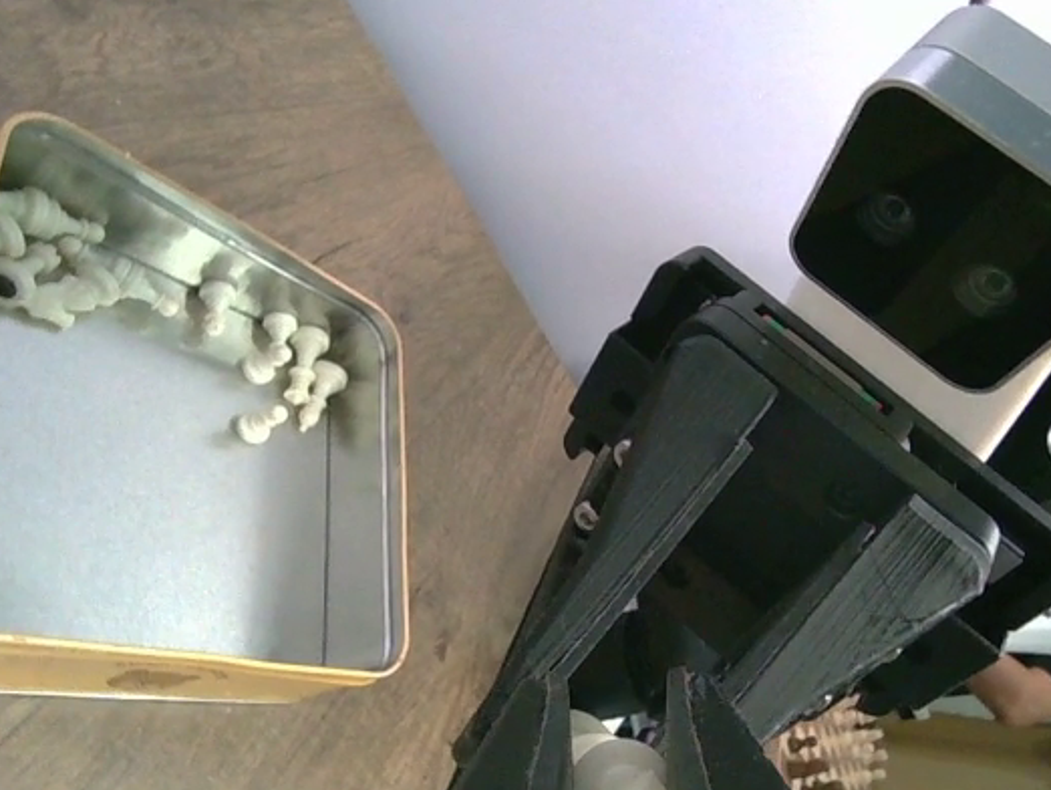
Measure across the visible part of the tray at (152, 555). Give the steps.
True size ≈ 19.7 cm
Edge pixels: (184, 192), (184, 696)
Apparent size = 696 − 192 = 504 px
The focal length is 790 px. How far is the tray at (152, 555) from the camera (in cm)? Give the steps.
Distance from the camera = focal length × true size / apparent size = 790 × 19.7 / 504 = 30.9 cm
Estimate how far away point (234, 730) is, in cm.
31.5
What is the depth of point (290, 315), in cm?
38.9
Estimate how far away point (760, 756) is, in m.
0.070
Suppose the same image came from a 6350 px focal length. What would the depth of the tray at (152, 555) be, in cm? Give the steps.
Distance from the camera = focal length × true size / apparent size = 6350 × 19.7 / 504 = 248.2 cm
